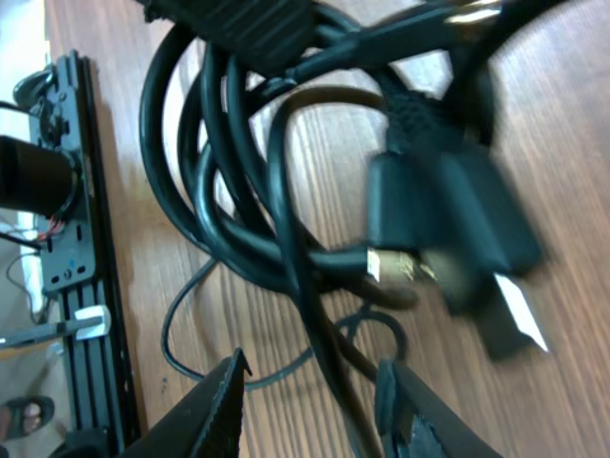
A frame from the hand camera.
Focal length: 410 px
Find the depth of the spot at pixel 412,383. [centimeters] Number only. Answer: 7.8
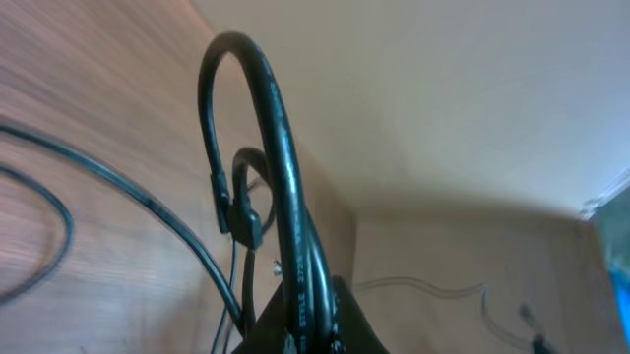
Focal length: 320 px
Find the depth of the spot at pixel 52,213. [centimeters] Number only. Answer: 28.6
